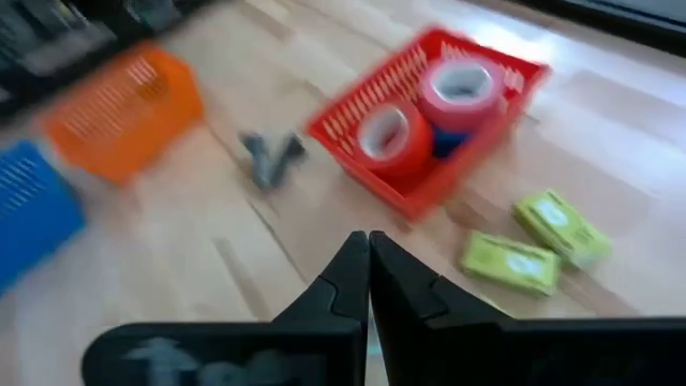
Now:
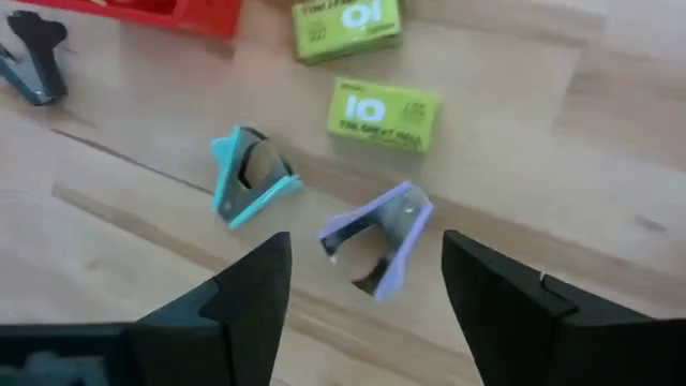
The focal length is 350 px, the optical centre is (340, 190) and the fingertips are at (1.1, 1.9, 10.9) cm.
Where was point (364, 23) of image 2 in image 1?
[525, 272]
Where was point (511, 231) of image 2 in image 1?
out of view
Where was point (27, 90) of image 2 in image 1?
[259, 174]
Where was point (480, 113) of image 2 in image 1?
out of view
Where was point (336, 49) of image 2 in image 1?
[492, 276]
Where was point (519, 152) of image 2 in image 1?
out of view
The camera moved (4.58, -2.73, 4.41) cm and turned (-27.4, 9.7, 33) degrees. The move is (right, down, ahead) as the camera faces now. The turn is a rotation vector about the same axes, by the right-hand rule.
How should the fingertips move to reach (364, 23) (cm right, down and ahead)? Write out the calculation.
Match in image 1: (525, 272)
Lens distortion: small
Without the rotation = (525, 272) rotated by (27.4, -9.7, -33) degrees = (433, 12)
Disparity in x = 433 − 364 = 69 px
Pixels from centre = 433 − 340 = 93 px
Depth = (focal length × move right − pixels from centre × move ahead) ÷ disparity = (350 × 4.58 − 93 × 4.41) ÷ 69 = (1603 − 410.13) ÷ 69 = 1192.87 ÷ 69 = 17.3 cm
Right of the camera = (x − centre x) × depth ÷ focal length = (364 − 340) × 17.3 ÷ 350 = 1.2 cm
Down from the camera = (y − centre y) × depth ÷ focal length = (23 − 190) × 17.3 ÷ 350 = -8.3 cm
From the fingertips = (right, down, depth) − fingertips = (1.2, -8.3, 17.3) − (1.1, 1.9, 10.9) = (0.1, -10.2, 6.4) cm
Between the fingers? no
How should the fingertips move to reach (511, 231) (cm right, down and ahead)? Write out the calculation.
Match in image 1: out of view, so can't triangulate
Estimated depth ≈ 16.8 cm
Right of the camera = (x − centre x) × depth ÷ focal length = (511 − 340) × 16.8 ÷ 350 = 8.2 cm
Down from the camera = (y − centre y) × depth ÷ focal length = (231 − 190) × 16.8 ÷ 350 = 2.0 cm
From the fingertips = (right, down, depth) − fingertips = (8.2, 2.0, 16.8) − (1.1, 1.9, 10.9) = (7.1, 0.1, 5.9) cm
Between the fingers? no
